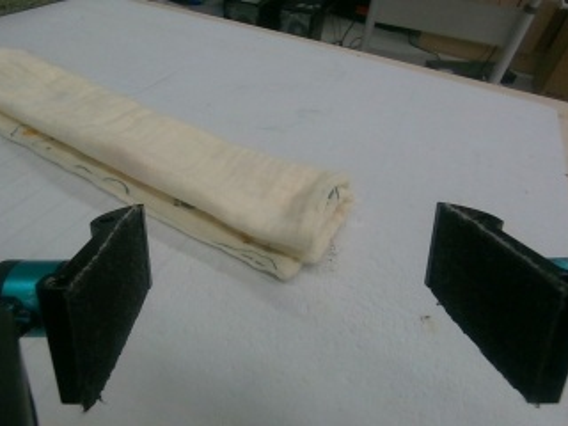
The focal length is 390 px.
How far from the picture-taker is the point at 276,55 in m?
0.41

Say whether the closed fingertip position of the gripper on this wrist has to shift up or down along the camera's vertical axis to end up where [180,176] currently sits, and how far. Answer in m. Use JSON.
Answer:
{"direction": "up", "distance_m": 0.026}

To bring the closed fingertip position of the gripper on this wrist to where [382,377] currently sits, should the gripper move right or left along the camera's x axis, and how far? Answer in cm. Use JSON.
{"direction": "right", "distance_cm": 4.2}

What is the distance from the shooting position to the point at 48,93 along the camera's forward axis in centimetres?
26.9

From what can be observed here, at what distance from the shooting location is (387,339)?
17.7 cm

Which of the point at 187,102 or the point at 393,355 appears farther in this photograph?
the point at 187,102

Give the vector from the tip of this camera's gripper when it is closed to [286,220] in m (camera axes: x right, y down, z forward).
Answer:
(0.003, -0.002, 0.081)

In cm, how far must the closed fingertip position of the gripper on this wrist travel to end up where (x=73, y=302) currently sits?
6.0

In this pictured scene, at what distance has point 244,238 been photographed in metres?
0.20

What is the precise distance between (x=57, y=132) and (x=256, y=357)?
0.603 ft

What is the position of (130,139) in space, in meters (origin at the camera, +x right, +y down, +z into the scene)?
(-0.093, -0.045, 0.226)

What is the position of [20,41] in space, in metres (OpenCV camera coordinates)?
(-0.272, -0.178, 0.372)

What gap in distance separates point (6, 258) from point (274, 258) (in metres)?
0.13

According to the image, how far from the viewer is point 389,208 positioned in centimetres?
24.5

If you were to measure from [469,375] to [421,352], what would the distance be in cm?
2.0

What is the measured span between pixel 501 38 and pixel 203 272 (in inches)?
74.48

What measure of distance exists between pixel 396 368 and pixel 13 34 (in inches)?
18.66

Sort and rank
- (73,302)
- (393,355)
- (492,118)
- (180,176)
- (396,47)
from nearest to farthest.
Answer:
(73,302), (393,355), (180,176), (492,118), (396,47)

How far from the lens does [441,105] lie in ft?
1.19

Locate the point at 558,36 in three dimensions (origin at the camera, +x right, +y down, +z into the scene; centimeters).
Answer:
(129.5, -84.0, 195.2)

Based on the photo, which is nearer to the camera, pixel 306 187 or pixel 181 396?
pixel 181 396

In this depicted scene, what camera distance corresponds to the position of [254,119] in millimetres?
305

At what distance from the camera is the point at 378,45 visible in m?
2.45

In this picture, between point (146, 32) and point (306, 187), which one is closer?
point (306, 187)

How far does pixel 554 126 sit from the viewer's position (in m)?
0.35

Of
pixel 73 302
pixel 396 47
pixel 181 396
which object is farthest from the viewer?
pixel 396 47
